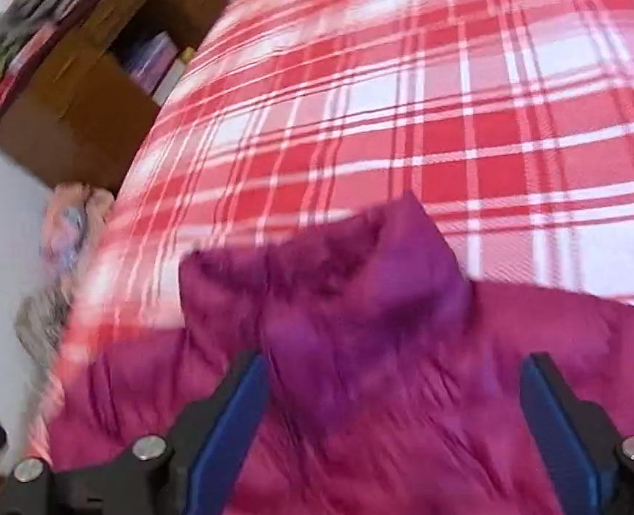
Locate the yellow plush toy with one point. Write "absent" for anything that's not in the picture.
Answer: absent
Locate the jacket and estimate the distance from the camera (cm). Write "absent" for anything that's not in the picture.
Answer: <401, 513>, 18.3 centimetres
